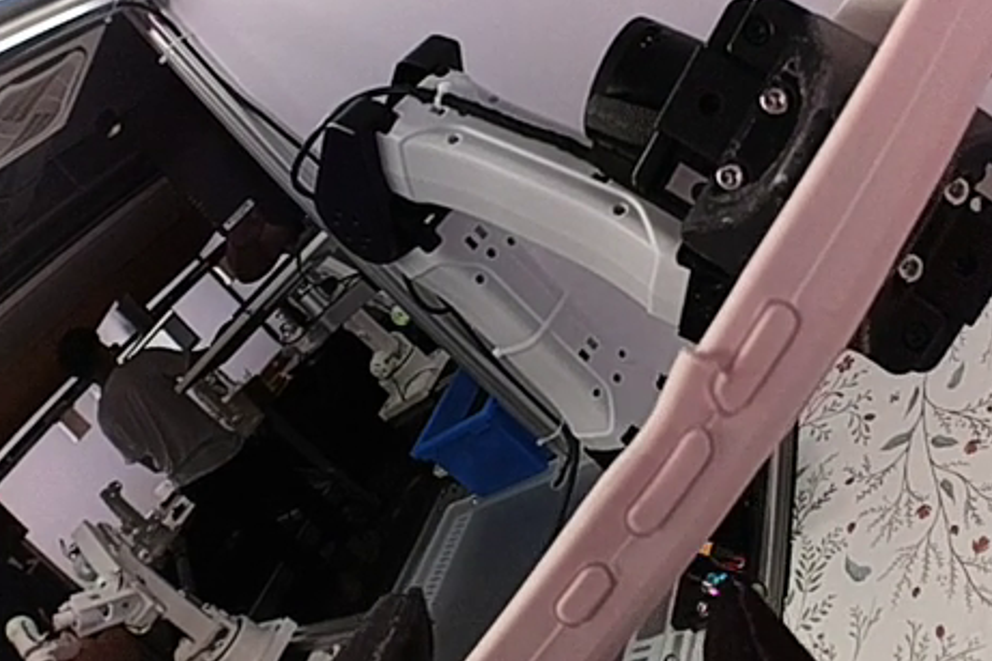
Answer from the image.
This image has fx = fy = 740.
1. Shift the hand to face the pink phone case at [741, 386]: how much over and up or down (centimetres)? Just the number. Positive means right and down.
+1.5, -4.8
